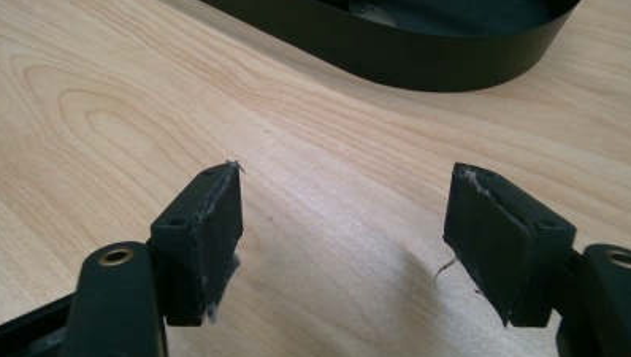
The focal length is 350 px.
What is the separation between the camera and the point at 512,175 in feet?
0.466

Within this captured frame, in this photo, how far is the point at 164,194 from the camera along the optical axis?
0.439 ft

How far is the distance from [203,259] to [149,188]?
0.257 ft

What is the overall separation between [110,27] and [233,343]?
181 millimetres

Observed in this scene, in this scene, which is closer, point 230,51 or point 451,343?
point 451,343

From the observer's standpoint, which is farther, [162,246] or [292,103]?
[292,103]

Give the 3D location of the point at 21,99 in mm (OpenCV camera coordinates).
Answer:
(-137, -37, 159)

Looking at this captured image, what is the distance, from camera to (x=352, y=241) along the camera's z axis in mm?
125

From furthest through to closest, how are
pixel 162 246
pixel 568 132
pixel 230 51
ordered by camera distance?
pixel 230 51
pixel 568 132
pixel 162 246

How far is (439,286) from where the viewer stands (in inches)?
4.61

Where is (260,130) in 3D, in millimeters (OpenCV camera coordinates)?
(-24, -21, 152)

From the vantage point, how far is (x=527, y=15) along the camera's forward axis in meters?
0.199

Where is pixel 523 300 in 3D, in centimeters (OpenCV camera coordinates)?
(4.3, 2.5, 7.1)

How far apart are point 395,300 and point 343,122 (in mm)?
79

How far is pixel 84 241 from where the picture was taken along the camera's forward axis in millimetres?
123

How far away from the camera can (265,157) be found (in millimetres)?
144

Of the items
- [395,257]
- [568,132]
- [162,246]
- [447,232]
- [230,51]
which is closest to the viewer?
[162,246]

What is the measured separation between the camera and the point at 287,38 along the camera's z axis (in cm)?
18.1

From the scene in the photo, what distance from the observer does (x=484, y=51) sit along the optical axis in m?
0.147

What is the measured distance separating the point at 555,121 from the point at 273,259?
14.3 cm

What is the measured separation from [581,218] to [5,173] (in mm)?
228

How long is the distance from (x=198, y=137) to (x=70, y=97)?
0.224 feet

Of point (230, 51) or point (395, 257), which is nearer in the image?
point (395, 257)
